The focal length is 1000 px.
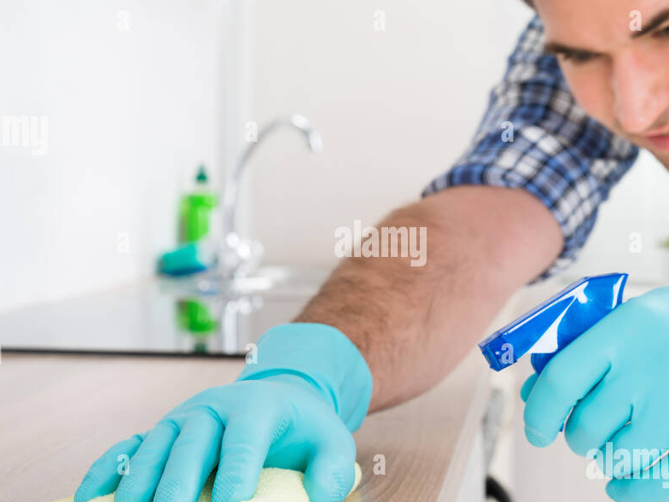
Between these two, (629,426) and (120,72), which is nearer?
(629,426)

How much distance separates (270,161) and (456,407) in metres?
1.46

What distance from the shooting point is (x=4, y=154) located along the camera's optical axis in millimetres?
1472

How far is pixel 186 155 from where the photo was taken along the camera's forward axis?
221cm

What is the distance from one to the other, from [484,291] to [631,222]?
1.33m

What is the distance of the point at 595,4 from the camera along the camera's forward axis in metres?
1.06

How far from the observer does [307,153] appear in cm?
229

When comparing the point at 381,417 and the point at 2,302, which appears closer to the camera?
the point at 381,417

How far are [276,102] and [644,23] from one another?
1345 mm

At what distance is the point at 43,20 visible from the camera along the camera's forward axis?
159cm

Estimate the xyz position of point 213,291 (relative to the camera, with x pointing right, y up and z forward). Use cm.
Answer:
(-23, -8, 191)

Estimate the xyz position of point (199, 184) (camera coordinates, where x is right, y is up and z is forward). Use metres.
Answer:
(-0.29, 0.14, 2.16)

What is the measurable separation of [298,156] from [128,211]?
1.71 ft

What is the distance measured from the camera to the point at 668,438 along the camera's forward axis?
0.69m

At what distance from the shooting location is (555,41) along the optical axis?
1.12 meters

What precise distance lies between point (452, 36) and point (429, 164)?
288 mm

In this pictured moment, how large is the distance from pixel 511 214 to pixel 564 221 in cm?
8

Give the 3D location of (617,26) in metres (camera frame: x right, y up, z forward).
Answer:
(0.30, 0.24, 1.07)

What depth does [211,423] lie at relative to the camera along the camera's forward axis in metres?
0.64

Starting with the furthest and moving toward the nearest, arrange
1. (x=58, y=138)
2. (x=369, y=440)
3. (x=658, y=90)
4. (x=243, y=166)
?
(x=243, y=166), (x=58, y=138), (x=658, y=90), (x=369, y=440)

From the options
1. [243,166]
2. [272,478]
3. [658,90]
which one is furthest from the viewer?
[243,166]

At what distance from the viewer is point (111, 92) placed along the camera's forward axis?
1.84 metres

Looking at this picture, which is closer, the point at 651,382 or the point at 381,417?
the point at 651,382
